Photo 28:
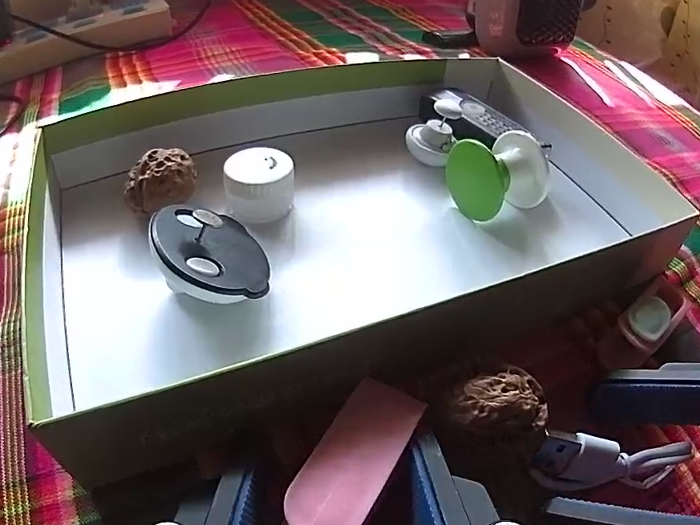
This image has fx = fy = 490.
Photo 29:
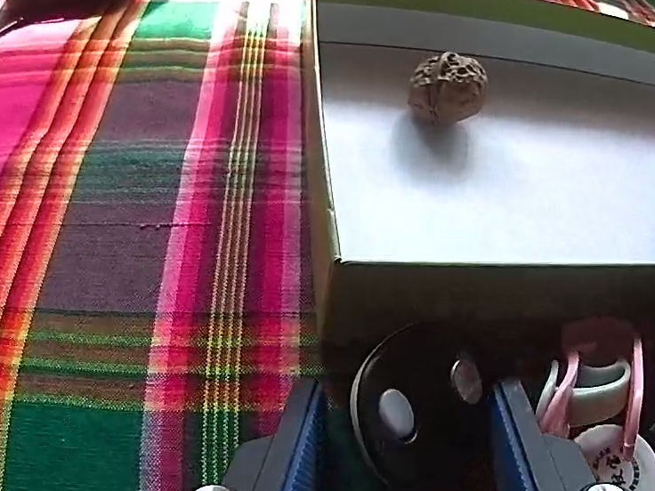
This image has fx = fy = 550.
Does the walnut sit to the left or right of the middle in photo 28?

left

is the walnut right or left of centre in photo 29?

right

